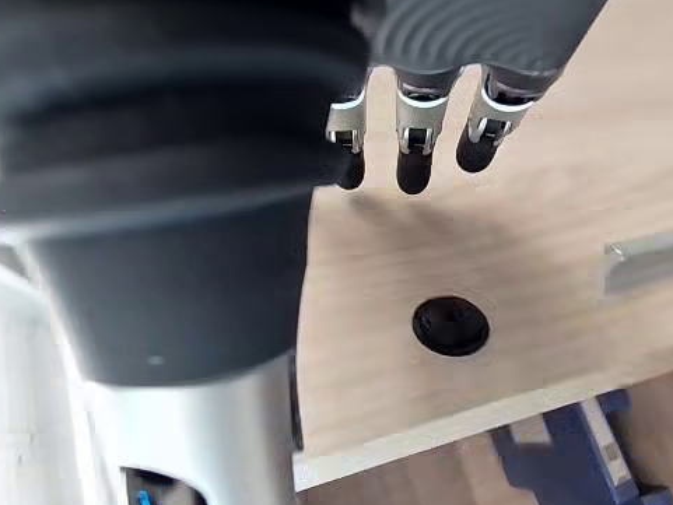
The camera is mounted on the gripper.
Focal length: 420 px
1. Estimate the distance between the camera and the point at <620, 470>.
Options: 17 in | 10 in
17 in
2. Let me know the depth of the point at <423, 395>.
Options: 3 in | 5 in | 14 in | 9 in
5 in
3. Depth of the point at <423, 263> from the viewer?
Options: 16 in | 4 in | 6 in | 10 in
6 in
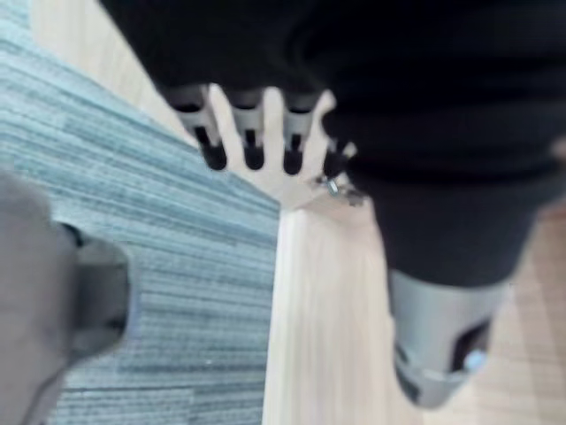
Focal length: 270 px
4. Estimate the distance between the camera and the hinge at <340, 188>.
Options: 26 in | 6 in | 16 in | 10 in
16 in
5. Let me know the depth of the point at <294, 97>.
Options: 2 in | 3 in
3 in
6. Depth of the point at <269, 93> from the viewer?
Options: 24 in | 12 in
12 in
